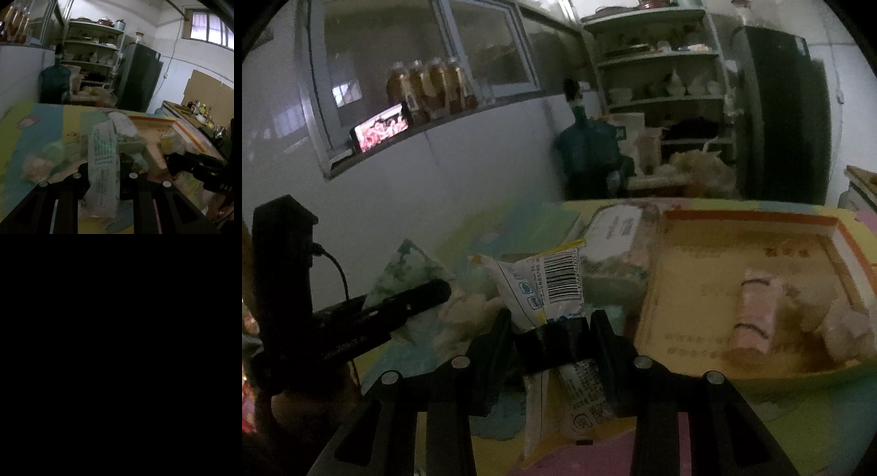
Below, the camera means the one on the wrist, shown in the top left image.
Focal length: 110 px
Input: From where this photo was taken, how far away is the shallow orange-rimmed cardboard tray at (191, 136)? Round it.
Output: Approximately 16 inches.
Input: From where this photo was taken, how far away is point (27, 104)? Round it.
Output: Approximately 14 inches.
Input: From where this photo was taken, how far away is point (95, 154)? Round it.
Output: Approximately 3 inches.
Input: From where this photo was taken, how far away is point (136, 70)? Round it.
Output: Approximately 72 inches.
